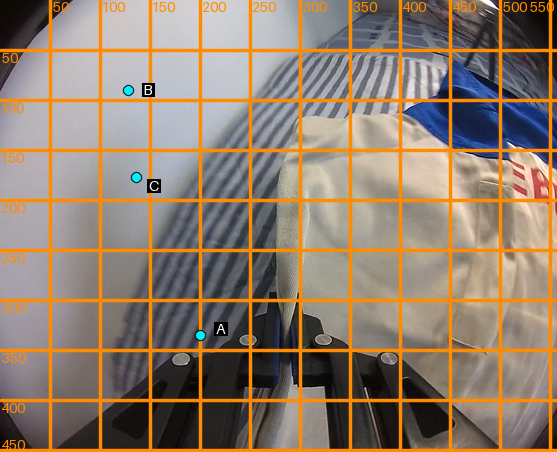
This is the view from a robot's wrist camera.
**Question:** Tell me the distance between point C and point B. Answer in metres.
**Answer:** 0.124 m

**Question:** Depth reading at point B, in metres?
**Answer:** 0.169 m

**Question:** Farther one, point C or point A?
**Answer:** point C

